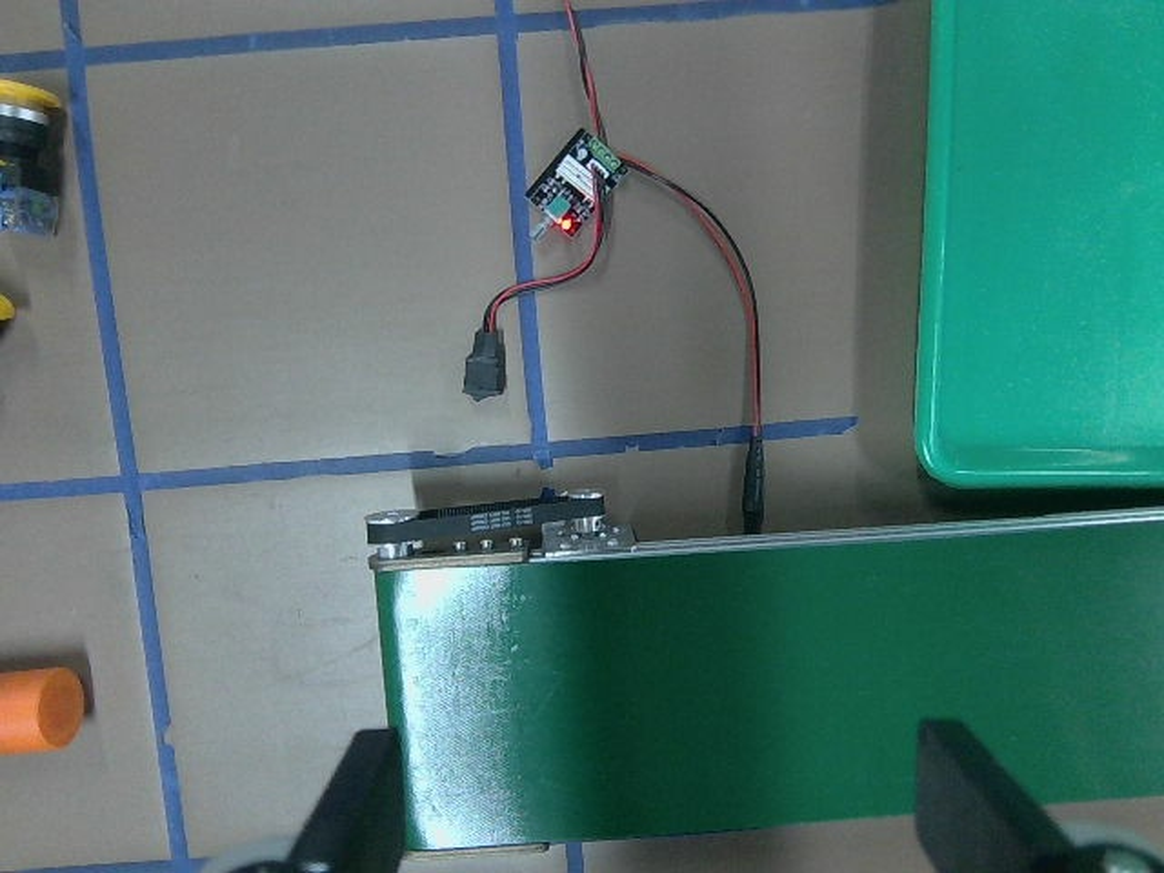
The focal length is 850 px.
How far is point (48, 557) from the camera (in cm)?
50.2
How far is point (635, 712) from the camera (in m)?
0.43
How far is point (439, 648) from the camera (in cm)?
42.2
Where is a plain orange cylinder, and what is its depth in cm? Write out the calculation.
Pixel: (42, 701)
Opposite edges: (42, 670), (42, 752)
Apparent span = 752 - 670 = 82 px
Physical span ≈ 4.5 cm
Distance = focal length × physical span / apparent span = 850 × 4.5 / 82 = 46.6 cm
